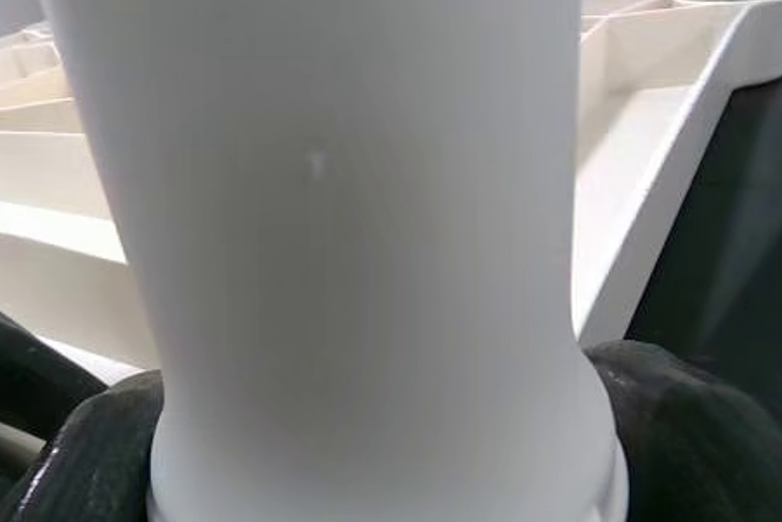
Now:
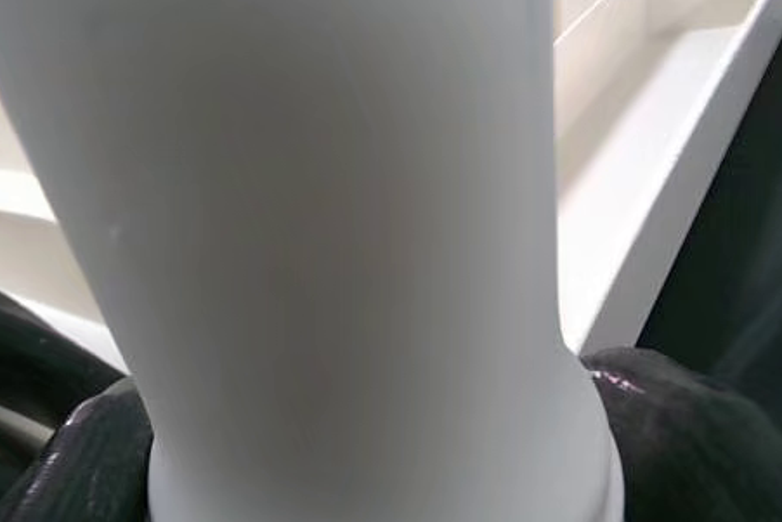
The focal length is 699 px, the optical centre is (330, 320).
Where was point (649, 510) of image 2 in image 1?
on the gripper
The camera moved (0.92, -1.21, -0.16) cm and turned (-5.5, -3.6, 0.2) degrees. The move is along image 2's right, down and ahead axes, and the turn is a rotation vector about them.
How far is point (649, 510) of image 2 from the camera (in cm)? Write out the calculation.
Match in image 1: it moves with the camera, so can't triangulate
Estimated depth ≈ 6.3 cm
